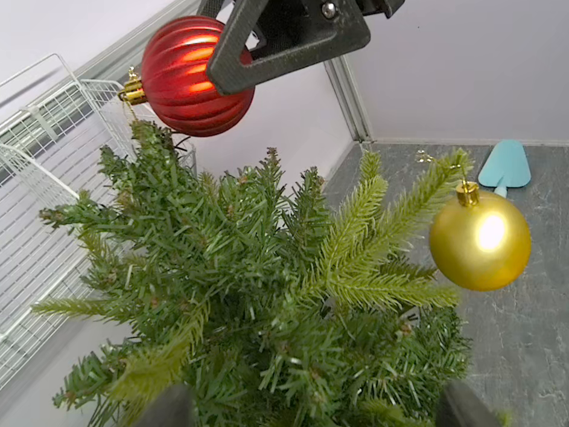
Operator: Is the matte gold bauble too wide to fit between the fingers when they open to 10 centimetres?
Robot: no
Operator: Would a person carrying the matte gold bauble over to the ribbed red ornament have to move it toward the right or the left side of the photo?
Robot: left
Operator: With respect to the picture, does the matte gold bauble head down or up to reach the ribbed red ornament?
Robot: up
